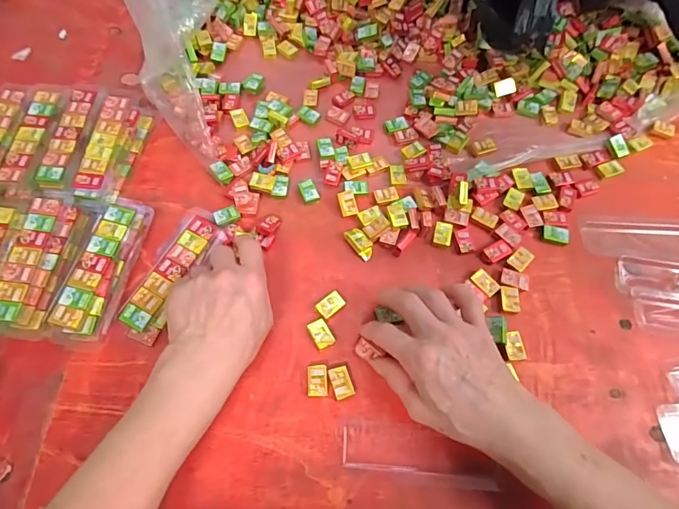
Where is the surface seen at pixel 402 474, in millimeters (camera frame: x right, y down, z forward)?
(49, 177, 331)

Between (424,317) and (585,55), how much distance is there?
16.68 inches

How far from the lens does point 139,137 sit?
0.448 meters

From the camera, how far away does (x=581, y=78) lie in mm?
522

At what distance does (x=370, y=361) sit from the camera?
360mm

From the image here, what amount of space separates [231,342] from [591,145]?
0.454m

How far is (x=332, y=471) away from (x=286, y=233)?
22.2cm

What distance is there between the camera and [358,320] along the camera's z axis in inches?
15.22

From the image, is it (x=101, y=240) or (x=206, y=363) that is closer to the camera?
(x=206, y=363)

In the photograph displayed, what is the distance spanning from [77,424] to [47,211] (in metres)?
0.197

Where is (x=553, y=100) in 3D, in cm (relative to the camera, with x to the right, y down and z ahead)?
(25.8, -18.7, 51.6)

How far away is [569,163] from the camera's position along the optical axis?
47.4cm

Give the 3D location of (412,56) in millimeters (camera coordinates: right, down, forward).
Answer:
(91, -253, 527)

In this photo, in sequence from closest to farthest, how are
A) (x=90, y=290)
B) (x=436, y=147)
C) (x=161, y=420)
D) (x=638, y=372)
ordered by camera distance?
(x=161, y=420)
(x=90, y=290)
(x=638, y=372)
(x=436, y=147)

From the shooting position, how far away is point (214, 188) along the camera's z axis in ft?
1.431

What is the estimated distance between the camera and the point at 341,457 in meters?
0.334

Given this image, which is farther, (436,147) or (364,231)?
(436,147)

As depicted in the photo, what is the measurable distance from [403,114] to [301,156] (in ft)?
0.448

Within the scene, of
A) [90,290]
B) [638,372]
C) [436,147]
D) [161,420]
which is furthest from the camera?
[436,147]

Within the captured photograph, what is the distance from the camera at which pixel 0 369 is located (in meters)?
0.343

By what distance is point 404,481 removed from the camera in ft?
1.081

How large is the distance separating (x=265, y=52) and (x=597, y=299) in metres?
0.472

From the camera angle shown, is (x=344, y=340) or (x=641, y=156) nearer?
(x=344, y=340)
